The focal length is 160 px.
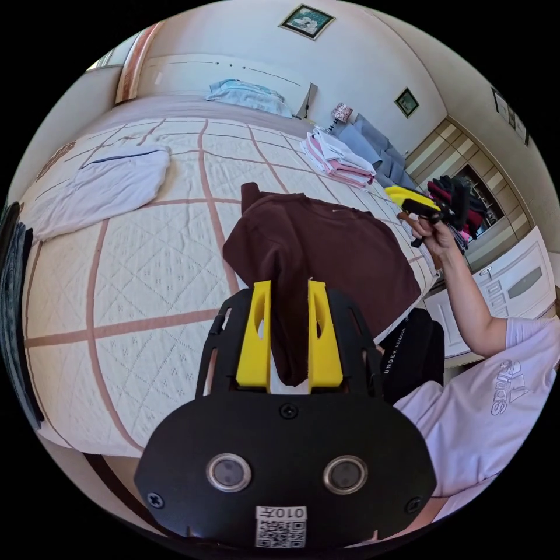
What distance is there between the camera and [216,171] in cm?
31.7

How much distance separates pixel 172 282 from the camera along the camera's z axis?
0.612ft

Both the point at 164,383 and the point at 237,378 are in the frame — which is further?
the point at 164,383

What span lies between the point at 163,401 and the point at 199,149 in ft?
1.905

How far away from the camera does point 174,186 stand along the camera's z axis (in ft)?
0.829

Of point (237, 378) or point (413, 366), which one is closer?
point (237, 378)

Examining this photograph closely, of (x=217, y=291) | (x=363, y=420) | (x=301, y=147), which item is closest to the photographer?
(x=363, y=420)

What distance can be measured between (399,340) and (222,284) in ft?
2.005

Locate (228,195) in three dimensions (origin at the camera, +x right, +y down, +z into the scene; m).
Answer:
(-0.112, -0.187, 0.295)

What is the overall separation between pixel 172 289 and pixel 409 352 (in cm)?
65.9

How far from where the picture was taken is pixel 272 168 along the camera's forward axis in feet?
1.378

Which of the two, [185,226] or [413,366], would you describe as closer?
[185,226]

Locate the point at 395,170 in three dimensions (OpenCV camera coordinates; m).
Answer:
(2.241, -2.318, 2.301)

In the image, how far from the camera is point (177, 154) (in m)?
0.293

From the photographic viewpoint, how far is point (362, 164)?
567 mm

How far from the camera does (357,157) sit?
0.568 meters

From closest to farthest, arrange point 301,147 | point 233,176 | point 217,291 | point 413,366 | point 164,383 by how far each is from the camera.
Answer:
point 164,383
point 217,291
point 233,176
point 413,366
point 301,147

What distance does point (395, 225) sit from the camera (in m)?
0.686

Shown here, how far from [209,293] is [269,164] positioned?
1.502 ft

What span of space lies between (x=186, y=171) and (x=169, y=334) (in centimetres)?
35.1

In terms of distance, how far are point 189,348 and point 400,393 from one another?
1.732 ft

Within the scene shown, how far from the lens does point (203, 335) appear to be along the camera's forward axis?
17.9 centimetres

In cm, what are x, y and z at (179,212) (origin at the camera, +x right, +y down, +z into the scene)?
(-17.8, -12.7, 23.3)
